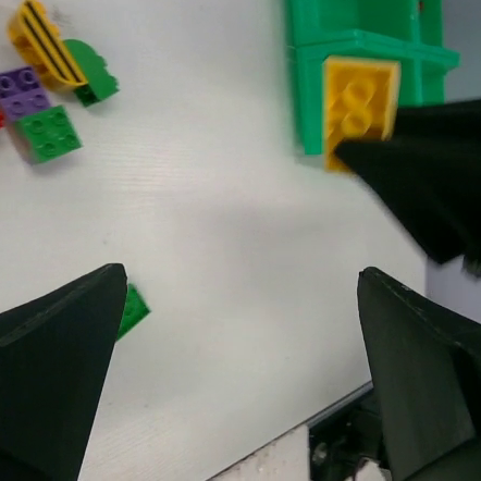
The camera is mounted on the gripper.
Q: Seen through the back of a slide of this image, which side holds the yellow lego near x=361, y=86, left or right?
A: left
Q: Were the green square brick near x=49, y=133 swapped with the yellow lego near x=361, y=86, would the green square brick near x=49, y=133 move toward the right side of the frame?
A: yes
